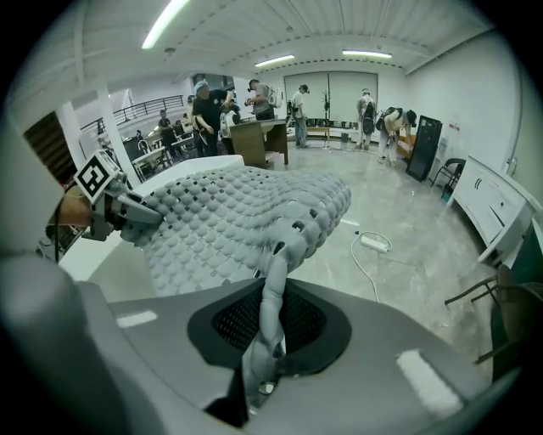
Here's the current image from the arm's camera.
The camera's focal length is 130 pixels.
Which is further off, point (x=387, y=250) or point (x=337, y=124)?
point (x=337, y=124)
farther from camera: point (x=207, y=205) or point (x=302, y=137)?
point (x=302, y=137)
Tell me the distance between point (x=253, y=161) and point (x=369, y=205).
140.1 centimeters
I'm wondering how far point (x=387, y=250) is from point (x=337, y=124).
500.1 centimeters
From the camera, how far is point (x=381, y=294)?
49.9 centimeters
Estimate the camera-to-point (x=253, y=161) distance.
152.7 centimeters
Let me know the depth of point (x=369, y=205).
107.3 centimeters
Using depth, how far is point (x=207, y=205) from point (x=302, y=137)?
362.3 centimeters
